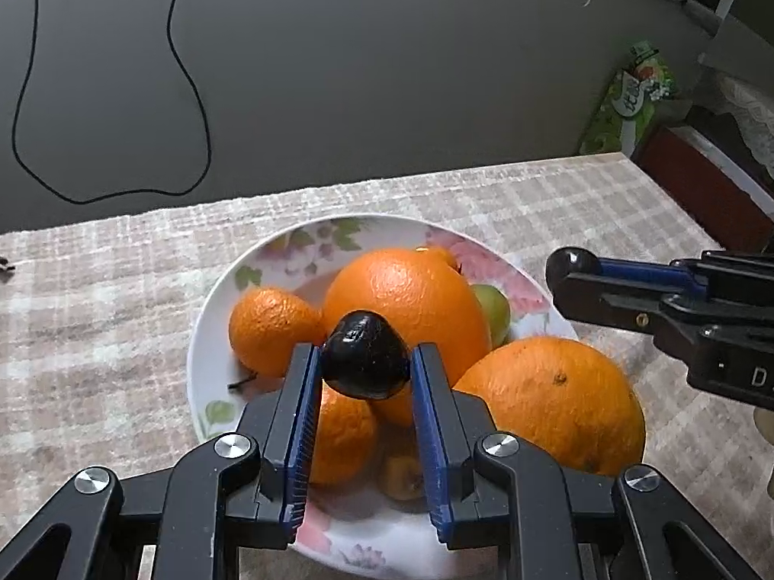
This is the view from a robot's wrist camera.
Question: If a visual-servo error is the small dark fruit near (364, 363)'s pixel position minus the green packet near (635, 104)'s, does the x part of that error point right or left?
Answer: left

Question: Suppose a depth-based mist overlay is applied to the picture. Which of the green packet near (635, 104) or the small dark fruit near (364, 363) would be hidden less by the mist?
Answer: the small dark fruit

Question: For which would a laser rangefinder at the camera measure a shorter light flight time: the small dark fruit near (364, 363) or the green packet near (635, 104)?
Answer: the small dark fruit

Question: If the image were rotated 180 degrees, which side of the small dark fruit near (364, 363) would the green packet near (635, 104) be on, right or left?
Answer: left

